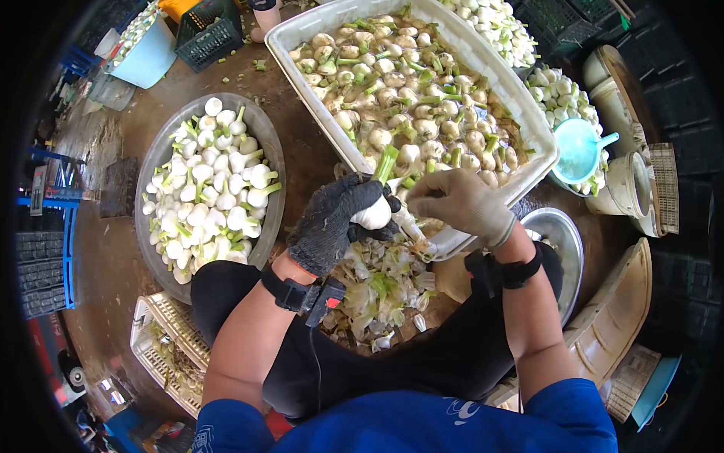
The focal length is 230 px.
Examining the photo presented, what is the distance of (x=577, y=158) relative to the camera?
1.790 ft

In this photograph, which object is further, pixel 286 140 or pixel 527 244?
pixel 286 140

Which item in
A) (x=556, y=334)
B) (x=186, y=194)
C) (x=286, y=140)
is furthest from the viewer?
(x=286, y=140)

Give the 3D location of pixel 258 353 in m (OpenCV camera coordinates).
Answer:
(-0.133, 0.158, 0.241)

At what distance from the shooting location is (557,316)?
212 mm

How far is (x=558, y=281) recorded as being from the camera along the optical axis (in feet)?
0.885

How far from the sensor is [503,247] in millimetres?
234

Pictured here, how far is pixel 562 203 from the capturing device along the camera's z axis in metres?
0.791

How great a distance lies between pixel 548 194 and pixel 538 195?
6.5 cm

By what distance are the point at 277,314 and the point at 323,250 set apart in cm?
9.7

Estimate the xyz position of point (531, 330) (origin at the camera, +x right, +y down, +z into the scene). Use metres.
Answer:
(0.217, 0.133, 0.219)

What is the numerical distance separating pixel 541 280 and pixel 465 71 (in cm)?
60.4

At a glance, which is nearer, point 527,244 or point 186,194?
point 527,244

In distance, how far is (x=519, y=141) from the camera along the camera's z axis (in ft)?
1.674

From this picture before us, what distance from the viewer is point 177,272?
1.872 ft

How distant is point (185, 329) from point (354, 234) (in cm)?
72.8

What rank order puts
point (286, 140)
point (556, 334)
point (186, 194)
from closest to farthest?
point (556, 334)
point (186, 194)
point (286, 140)

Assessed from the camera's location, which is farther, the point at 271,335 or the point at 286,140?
the point at 286,140

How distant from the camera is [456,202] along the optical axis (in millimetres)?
256

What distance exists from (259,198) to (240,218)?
0.235 ft

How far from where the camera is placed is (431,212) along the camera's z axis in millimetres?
285

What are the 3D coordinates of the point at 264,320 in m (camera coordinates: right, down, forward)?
(-0.116, 0.108, 0.241)

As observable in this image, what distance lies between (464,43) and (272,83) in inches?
28.33
